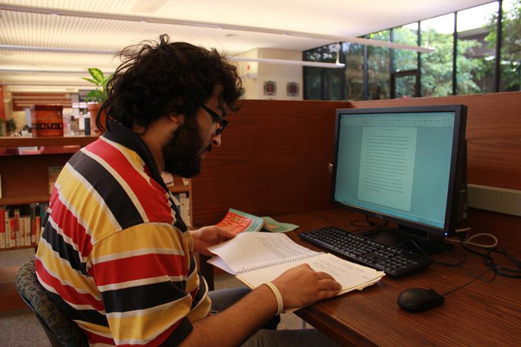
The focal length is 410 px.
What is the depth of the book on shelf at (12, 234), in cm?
284.4
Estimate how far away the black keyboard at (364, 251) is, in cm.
110.6
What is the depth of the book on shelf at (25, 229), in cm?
288.1
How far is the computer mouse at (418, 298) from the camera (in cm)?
83.4
